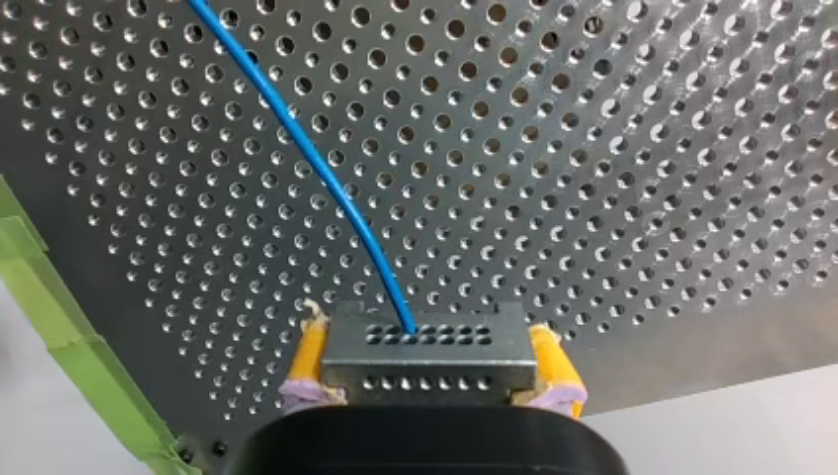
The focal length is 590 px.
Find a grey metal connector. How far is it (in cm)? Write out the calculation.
Position in the image: (425, 369)
Opposite edges: (323, 353), (532, 353)
Size in the image = 532 − 323 = 209 px
Physical size ≈ 4.0 cm
Depth = focal length × physical size ÷ size in the image = 590 × 4.0 ÷ 209 = 11.3 cm
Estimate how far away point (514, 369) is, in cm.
11.2
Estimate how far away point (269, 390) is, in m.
0.404
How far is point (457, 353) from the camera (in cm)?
11.3
